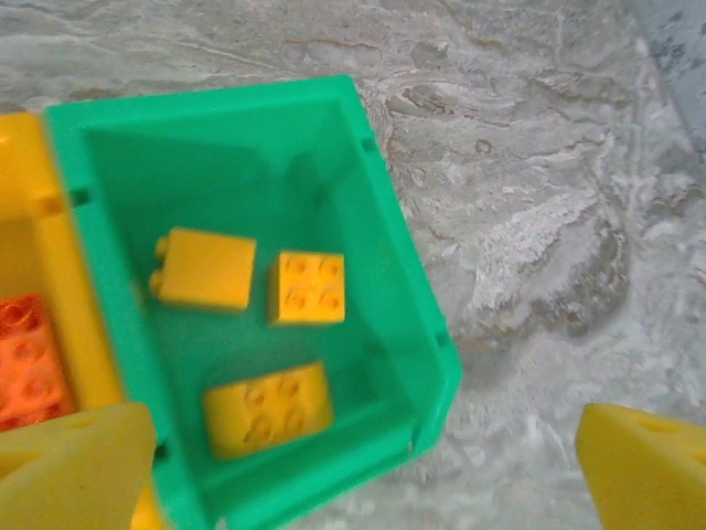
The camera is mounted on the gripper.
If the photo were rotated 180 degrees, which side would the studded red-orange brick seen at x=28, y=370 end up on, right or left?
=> right
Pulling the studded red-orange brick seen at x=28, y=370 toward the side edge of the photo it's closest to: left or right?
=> left
